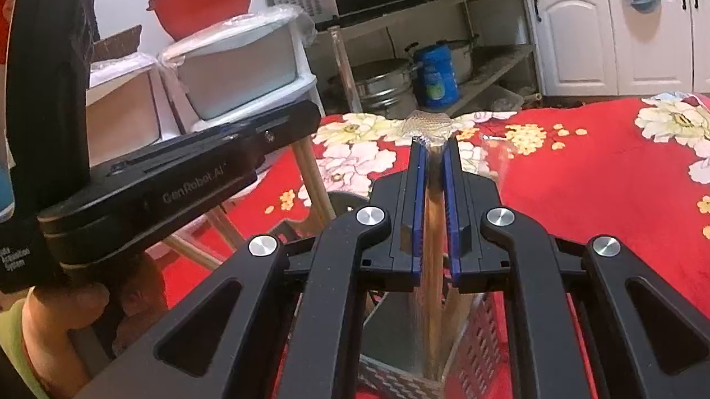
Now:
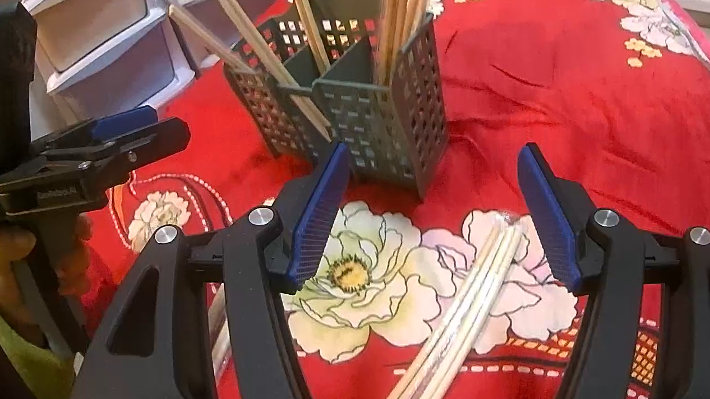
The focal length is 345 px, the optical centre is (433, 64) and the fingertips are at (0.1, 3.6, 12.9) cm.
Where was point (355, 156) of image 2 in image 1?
[394, 392]
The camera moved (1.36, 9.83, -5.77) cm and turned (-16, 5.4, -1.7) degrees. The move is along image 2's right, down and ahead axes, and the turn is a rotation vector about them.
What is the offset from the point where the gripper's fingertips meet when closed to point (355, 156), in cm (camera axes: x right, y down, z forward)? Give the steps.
Match in image 1: (394, 392)
Lens distortion: too large to triangulate
Depth by eye ~ 25.9 cm
Right of the camera ~ -6.1 cm
Down from the camera ~ 7.3 cm
Offset = (right, down, depth) - fingertips = (-6.1, 7.3, 25.9) - (0.1, 3.6, 12.9) = (-6.2, 3.7, 13.0) cm
Between the fingers? no
